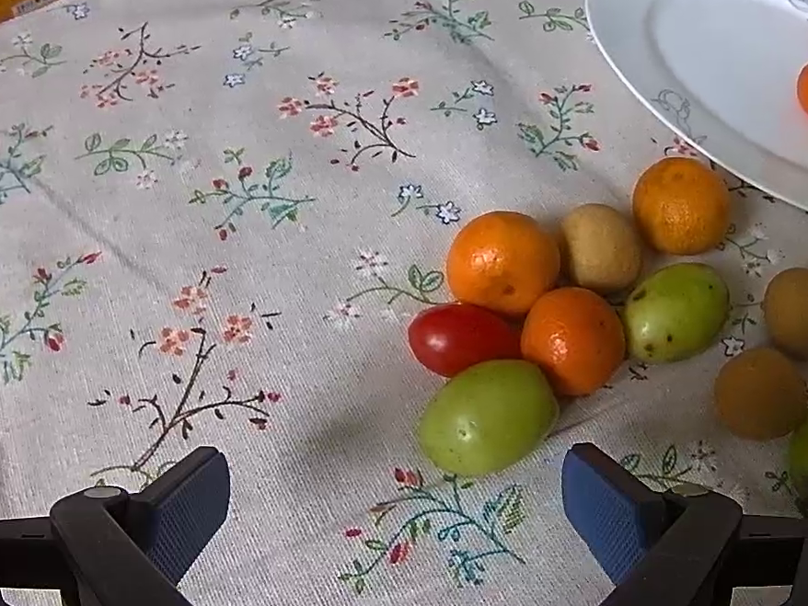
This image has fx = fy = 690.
1. Scanning the photo from its left edge to its right, does the centre come before or after the plate at 709,32?
Before
2. Should a person facing the camera turn right to look at the plate at 709,32?
No
